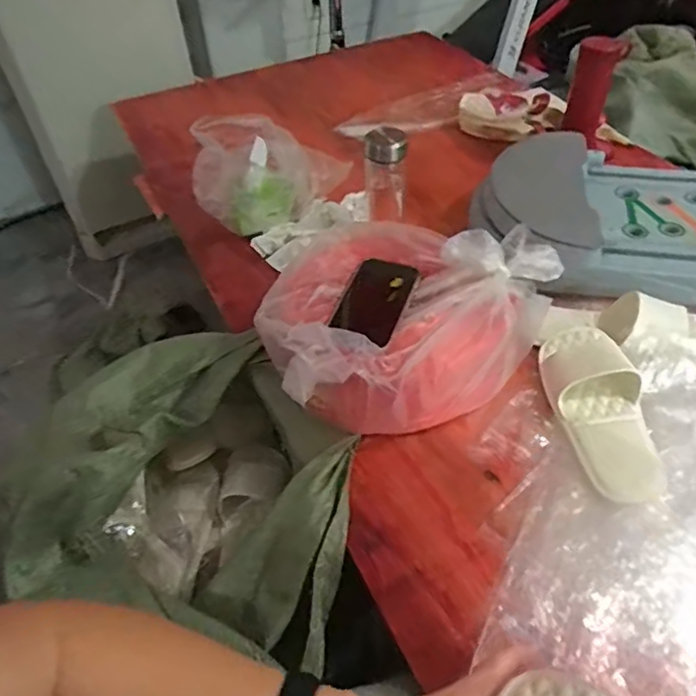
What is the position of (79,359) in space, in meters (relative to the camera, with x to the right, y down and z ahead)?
(-0.593, 0.026, 1.270)

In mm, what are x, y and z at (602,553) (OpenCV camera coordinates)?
(257, 207, 580)

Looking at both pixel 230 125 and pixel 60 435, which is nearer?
pixel 60 435

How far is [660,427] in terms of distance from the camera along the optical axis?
0.678 m

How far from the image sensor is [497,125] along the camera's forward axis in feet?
3.608

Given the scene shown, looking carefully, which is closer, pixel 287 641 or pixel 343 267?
pixel 287 641

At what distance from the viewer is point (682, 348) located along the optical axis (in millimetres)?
732

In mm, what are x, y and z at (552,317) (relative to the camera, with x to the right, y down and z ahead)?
(273, -41, 768)

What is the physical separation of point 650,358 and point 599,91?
1.851 feet

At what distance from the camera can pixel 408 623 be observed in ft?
1.791

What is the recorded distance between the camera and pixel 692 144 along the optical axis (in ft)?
4.994

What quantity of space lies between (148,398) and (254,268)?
0.851ft

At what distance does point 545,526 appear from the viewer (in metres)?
0.608

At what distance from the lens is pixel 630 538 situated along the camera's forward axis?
58.6cm

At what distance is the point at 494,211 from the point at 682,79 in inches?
40.05

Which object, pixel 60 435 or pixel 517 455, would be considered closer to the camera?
pixel 517 455

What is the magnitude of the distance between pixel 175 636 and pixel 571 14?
2.408 metres

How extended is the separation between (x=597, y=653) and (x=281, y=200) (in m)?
0.730

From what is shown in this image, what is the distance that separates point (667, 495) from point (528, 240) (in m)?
0.332

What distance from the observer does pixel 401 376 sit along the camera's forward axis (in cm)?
61.1

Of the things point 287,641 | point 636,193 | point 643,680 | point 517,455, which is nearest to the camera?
point 643,680

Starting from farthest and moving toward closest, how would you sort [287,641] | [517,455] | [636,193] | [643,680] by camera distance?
[636,193], [517,455], [287,641], [643,680]

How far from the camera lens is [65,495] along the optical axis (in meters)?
0.638
